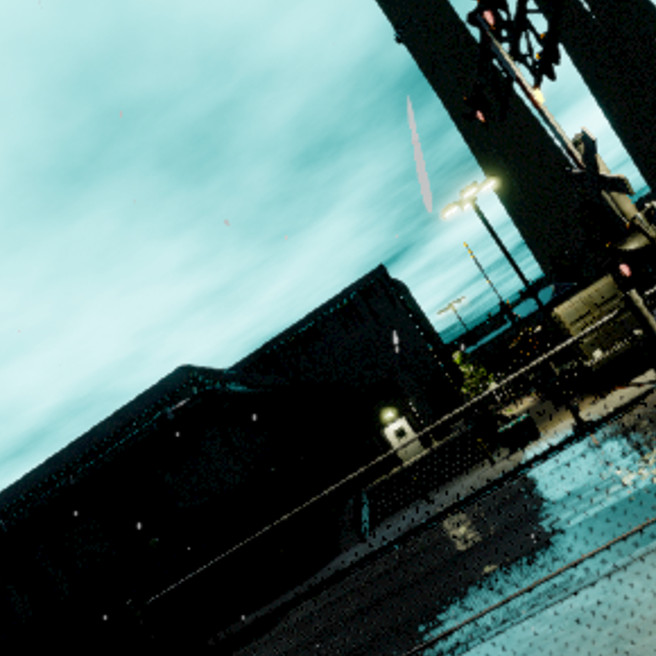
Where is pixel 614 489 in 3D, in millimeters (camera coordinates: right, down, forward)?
(5991, 3578, 15268)

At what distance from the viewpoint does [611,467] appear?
17.6 meters

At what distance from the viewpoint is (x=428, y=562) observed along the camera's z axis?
19.2m

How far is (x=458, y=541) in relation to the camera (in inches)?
772

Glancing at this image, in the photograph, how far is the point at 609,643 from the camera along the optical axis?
24.8 ft

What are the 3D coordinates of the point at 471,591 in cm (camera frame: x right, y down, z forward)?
(281, 532, 1381)

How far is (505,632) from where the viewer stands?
31.7ft

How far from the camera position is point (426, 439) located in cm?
4370

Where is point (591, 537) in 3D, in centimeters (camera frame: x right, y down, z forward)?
(469, 388, 1282)

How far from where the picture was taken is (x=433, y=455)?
3711cm

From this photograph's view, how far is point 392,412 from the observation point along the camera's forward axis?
145 ft

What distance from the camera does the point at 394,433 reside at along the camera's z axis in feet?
145
